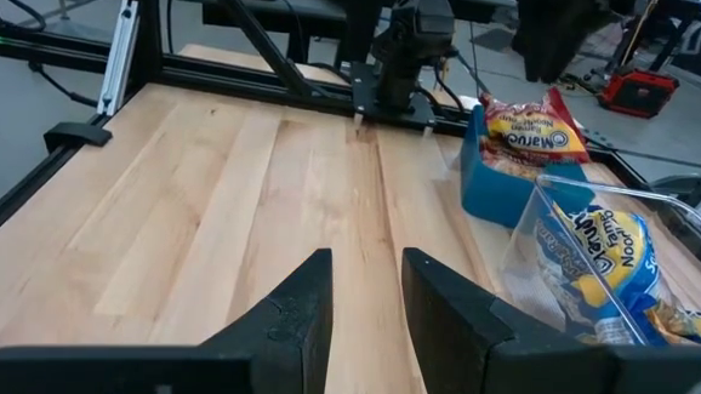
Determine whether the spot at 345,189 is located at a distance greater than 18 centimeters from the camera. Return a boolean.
True

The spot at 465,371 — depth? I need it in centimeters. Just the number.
6.8

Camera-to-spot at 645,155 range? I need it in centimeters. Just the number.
287.1

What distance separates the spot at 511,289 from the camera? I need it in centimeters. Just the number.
37.5

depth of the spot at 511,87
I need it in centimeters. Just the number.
350.1

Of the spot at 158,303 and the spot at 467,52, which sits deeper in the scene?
spot at 467,52

